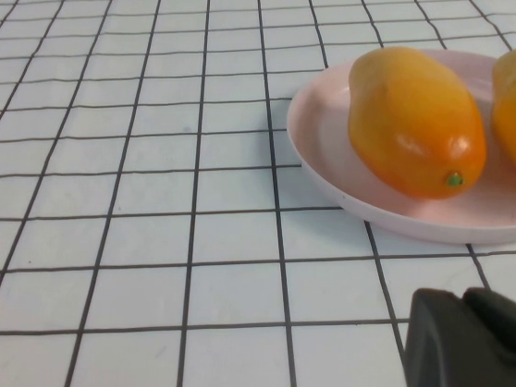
Would the fruit located at (415,121) turn out narrow enough for fingers spreading to 100 mm? (yes/no)

yes

left or right: which way does the fruit located at (415,121) go to reach the pink plate located at (496,211)?

right

To reach the pink plate located at (496,211), which vertical direction in the picture must the fruit located at (415,121) travel?

down

